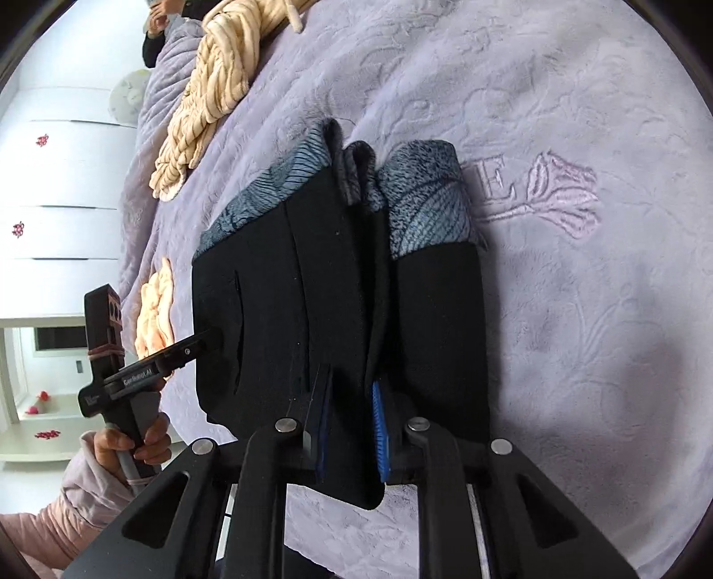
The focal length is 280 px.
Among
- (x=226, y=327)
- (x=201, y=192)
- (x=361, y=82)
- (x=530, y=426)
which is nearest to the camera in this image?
(x=530, y=426)

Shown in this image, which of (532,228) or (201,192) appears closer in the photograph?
(532,228)

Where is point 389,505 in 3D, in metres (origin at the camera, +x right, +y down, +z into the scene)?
(0.025, 0.132, 0.143)

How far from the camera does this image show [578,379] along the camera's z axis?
0.291 feet

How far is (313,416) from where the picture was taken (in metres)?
0.084

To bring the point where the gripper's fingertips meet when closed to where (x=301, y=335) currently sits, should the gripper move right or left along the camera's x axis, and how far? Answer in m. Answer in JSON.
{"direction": "left", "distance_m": 0.028}

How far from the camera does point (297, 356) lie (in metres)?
0.151

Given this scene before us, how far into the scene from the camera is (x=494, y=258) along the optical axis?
0.392 ft

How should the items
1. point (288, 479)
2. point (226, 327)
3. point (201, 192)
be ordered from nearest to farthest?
point (288, 479) → point (226, 327) → point (201, 192)

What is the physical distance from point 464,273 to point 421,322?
0.028 m

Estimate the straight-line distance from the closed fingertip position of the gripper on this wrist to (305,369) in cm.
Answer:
3.0

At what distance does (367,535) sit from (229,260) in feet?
0.802

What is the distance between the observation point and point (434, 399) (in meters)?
0.105

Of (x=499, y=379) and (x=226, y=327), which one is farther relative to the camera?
(x=226, y=327)

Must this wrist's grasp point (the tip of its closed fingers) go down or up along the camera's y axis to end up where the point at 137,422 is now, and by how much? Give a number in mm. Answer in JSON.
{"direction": "down", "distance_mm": 71}

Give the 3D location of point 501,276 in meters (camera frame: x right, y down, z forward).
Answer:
(0.072, -0.013, 0.117)

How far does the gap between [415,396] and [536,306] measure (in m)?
0.069

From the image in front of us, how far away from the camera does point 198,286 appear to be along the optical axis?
0.258 m

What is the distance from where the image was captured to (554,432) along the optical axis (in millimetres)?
93

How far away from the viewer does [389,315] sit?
0.379 feet

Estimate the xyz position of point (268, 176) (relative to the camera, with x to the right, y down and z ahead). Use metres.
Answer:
(-0.052, -0.080, 0.153)

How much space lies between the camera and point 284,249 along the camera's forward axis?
0.493 ft

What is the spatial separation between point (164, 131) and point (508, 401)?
98.6cm

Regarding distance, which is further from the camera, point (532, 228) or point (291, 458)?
point (532, 228)

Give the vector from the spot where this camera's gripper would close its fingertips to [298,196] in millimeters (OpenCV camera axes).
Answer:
(-29, -93, 6)

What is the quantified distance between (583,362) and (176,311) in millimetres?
606

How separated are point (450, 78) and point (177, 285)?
1.857 feet
